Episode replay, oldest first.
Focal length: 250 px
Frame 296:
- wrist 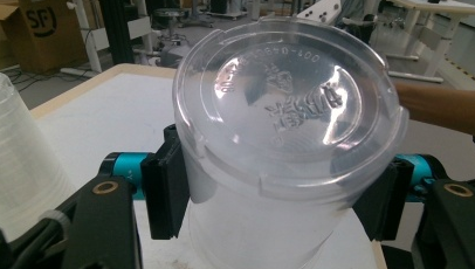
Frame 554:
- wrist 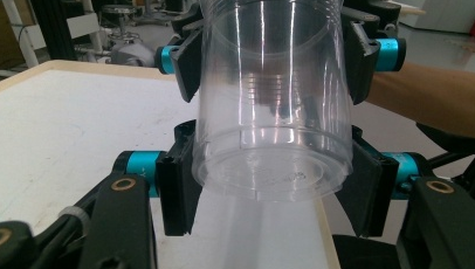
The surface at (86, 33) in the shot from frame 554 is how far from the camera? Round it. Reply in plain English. The surface at (86, 33) in the shot from frame 554 appears at a camera distance of 2.2 metres.
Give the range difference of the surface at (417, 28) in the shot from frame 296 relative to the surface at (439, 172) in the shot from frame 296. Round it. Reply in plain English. Subtracting the depth of the surface at (439, 172) in the shot from frame 296 from that of the surface at (417, 28) in the shot from frame 296 gives 2.6 metres.
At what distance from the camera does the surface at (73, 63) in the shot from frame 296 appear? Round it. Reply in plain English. The depth at the surface at (73, 63) in the shot from frame 296 is 2.3 metres.
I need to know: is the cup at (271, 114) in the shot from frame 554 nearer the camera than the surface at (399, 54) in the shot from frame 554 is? yes
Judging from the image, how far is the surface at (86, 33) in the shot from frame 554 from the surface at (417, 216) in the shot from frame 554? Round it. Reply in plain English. In the real scene, the surface at (86, 33) in the shot from frame 554 and the surface at (417, 216) in the shot from frame 554 are separated by 2.7 metres, point to point.
